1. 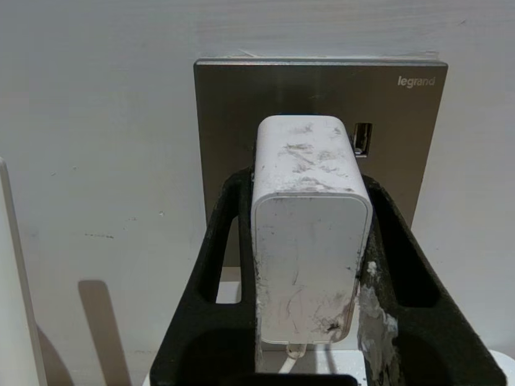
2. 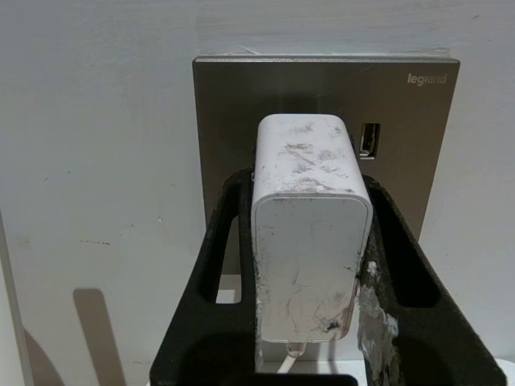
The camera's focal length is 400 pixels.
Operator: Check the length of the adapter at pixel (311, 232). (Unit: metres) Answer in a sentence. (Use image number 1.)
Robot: The real-world length of the adapter at pixel (311, 232) comes to approximately 0.069 m.
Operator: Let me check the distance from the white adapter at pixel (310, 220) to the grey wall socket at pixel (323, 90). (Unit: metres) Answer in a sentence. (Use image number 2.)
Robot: The white adapter at pixel (310, 220) and the grey wall socket at pixel (323, 90) sit about 0.057 m from each other.
